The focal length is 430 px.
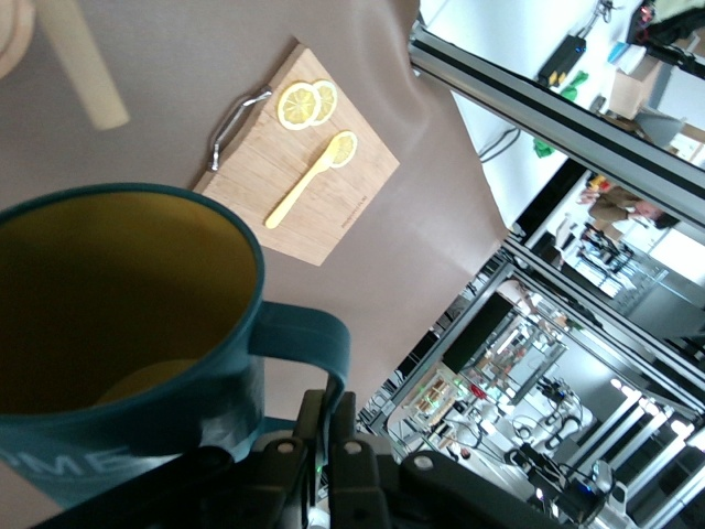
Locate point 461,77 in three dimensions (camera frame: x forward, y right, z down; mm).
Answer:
(562, 139, -253)

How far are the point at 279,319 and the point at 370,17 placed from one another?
0.515 m

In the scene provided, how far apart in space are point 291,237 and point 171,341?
49.7 centimetres

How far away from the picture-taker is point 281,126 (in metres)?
0.516

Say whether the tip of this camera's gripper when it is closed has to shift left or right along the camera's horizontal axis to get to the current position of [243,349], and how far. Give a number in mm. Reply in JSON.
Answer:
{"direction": "left", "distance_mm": 20}

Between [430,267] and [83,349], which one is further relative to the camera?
[430,267]

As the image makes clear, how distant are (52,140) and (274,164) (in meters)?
0.242

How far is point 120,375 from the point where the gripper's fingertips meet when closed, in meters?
0.093

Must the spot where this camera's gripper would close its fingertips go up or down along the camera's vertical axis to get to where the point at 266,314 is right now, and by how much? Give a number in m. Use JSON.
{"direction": "up", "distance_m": 0.049}

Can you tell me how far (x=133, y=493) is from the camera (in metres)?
0.097

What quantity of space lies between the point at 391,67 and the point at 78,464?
0.616 metres

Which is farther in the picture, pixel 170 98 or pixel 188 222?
pixel 170 98

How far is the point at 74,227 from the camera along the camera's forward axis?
136 mm

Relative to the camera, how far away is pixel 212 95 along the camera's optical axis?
0.446m

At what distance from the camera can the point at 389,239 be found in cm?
96.5

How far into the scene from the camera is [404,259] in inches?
43.39

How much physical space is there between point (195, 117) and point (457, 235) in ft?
3.118

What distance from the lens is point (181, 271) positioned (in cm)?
15.8

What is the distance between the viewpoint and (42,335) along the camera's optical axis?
0.145 meters

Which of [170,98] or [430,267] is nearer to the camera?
[170,98]

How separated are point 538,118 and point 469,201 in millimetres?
660

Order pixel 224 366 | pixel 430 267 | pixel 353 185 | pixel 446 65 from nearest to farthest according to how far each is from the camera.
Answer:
1. pixel 224 366
2. pixel 446 65
3. pixel 353 185
4. pixel 430 267

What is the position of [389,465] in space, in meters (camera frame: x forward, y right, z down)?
(0.118, 0.009, 0.054)

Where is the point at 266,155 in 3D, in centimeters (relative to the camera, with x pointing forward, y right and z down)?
(52.8, -11.1, -14.0)

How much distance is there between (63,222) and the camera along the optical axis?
133 mm

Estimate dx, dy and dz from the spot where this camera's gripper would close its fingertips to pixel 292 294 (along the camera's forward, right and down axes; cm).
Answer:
(65.3, -11.1, -1.3)

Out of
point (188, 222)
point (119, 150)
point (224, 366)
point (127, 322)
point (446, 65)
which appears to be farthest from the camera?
point (446, 65)
